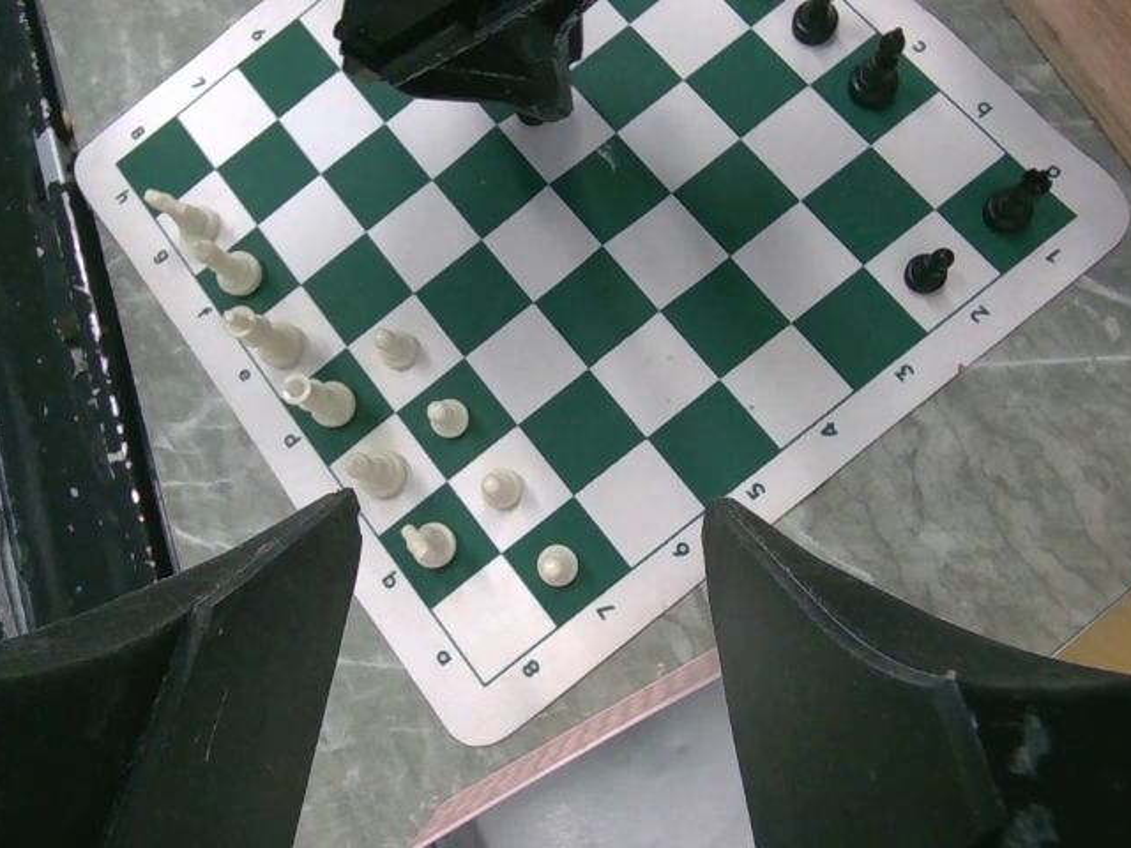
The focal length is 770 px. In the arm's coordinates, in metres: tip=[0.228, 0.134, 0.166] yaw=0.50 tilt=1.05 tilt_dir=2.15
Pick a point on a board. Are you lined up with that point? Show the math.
Board: pixel (633, 260)
Spot straight below the gripper: (597, 536)
Error right in the image ≈ 0.016 m
Error up in the image ≈ 0.113 m
Image right, in the arm's axes = (cos(yaw), sin(yaw)) = (cos(0.50), sin(0.50)) = (0.878, 0.479)
Image up, in the arm's axes = (-sin(yaw), cos(yaw)) = (-0.479, 0.878)
Move = error right × image right + error up × image up = 0.016 × (0.878, 0.479) + 0.113 × (-0.479, 0.878) = (-0.040, 0.107) m
Target = tip + move = (0.228, 0.134) + (-0.040, 0.107) = (0.188, 0.241) m
Length of the move = √((-0.040)² + 0.107²) = 0.114 m
Lined up (within 0.02 m)? 0.114 ≥ 0.02, so no
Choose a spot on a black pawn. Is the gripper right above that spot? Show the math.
Black pawn: pixel (930, 265)
Spot straight below the gripper: (597, 536)
Error right in the image ≈ 0.129 m
Error up in the image ≈ 0.101 m
Image right, in the arm's axes = (cos(yaw), sin(yaw)) = (cos(0.50), sin(0.50)) = (0.878, 0.479)
Image up, in the arm's axes = (-sin(yaw), cos(yaw)) = (-0.479, 0.878)
Move = error right × image right + error up × image up = 0.129 × (0.878, 0.479) + 0.101 × (-0.479, 0.878) = (0.065, 0.150) m
Target = tip + move = (0.228, 0.134) + (0.065, 0.150) = (0.293, 0.284) m
Length of the move = √(0.065² + 0.150²) = 0.163 m
Lined up (within 0.02 m)? 0.163 ≥ 0.02, so no
